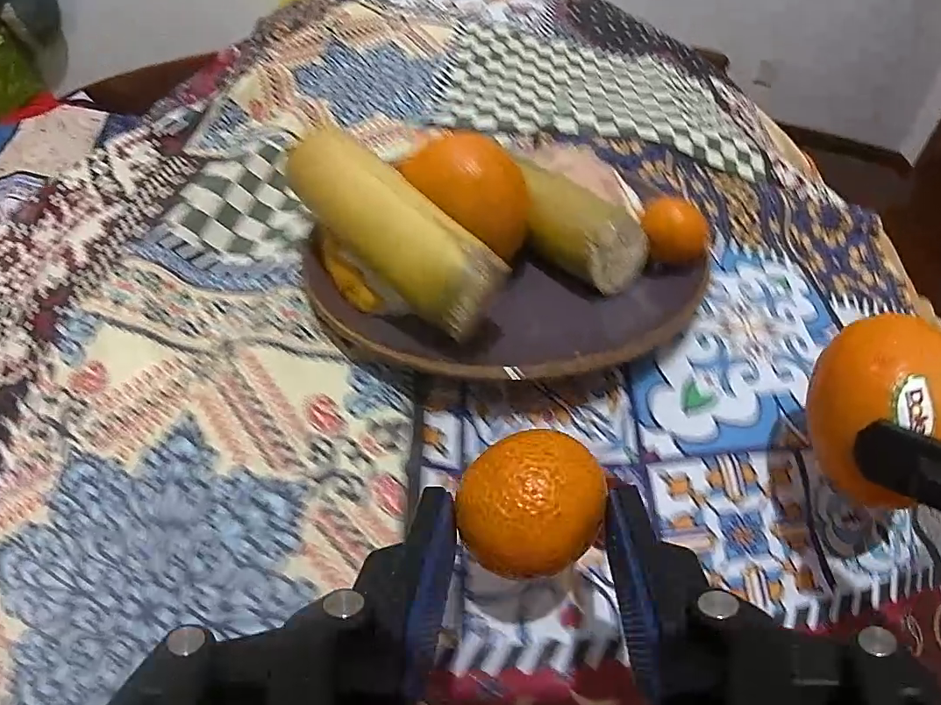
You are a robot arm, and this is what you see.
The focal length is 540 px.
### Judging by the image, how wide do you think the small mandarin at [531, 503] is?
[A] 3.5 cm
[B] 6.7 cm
A

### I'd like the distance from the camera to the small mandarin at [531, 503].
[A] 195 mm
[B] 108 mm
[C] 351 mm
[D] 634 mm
B

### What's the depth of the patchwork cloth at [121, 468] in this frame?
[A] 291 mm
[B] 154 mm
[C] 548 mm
B

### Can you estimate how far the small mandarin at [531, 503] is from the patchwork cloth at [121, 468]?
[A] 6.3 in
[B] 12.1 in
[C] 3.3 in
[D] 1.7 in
A

